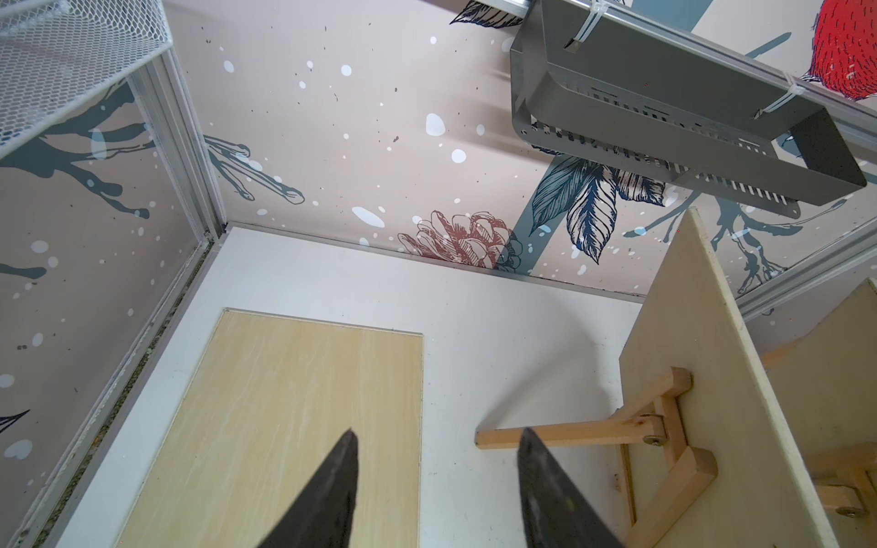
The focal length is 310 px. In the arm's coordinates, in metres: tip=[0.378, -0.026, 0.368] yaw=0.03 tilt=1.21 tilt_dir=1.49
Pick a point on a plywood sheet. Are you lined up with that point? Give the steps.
Plywood sheet: at (290, 381)
Where the gripper would land if lowered straight down: (352, 526)
Gap right in the image ≈ -0.107 m
Gap up in the image ≈ 0.143 m
Image right, in the arm's axes = (cos(yaw), sin(yaw)) = (cos(0.03), sin(0.03)) = (1.000, 0.030)
Image up, in the arm's axes = (-sin(yaw), cos(yaw)) = (-0.030, 1.000)
Move = gap right × image right + gap up × image up = -0.107 × (1.000, 0.030) + 0.143 × (-0.030, 1.000) = (-0.111, 0.140) m
Goal = tip + move = (0.378, -0.026) + (-0.111, 0.140) = (0.267, 0.114) m
Distance to move = √((-0.111)² + 0.140²) = 0.179 m
Lined up (within 0.02 m)? 0.179 ≥ 0.02, so no
